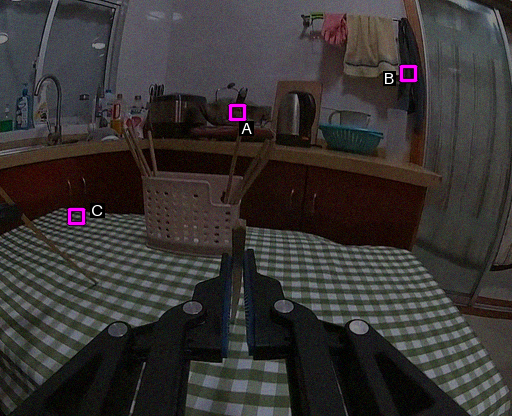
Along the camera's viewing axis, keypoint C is 54.8 centimetres out.
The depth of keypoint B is 83.0 centimetres.
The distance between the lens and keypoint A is 98.9 centimetres.
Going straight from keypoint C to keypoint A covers 75.5 centimetres.
